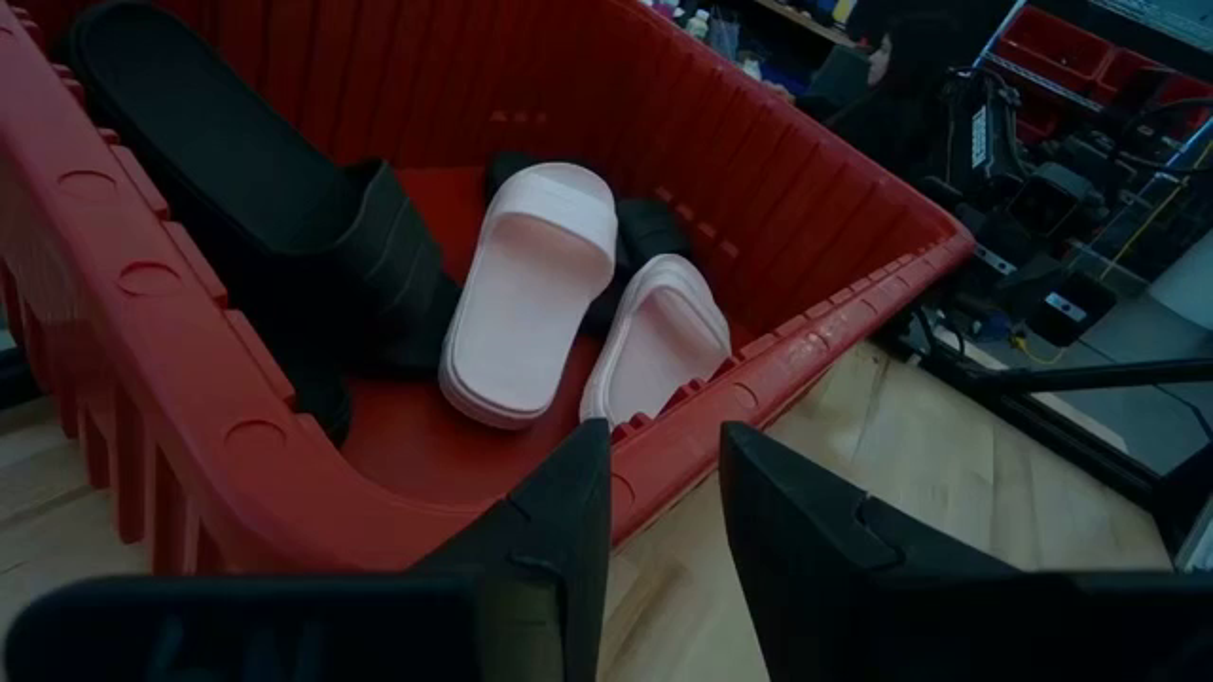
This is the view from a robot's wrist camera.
The pink slide at (x=541, y=273) is approximately 85 mm in width.
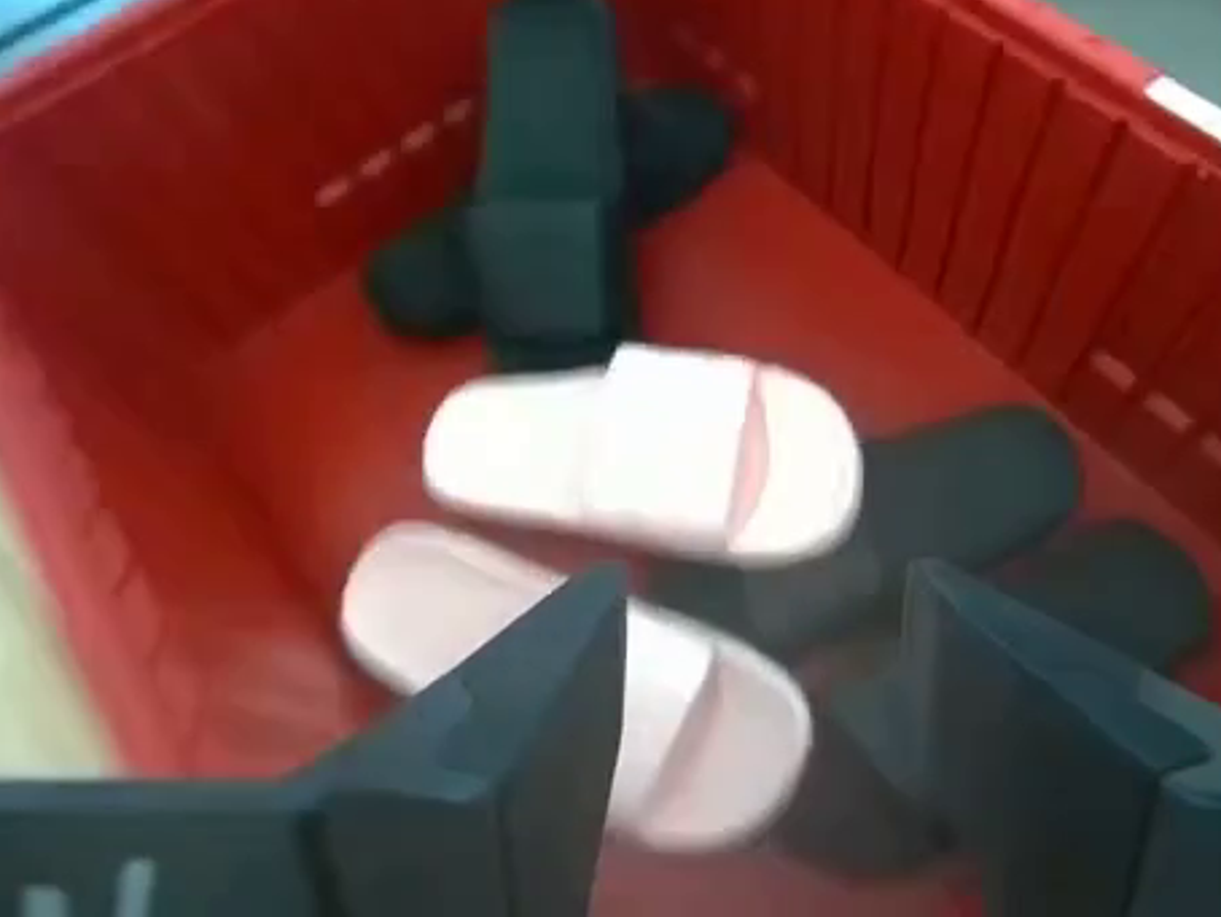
The strap at (x=676, y=391) is approximately 72 mm in width.
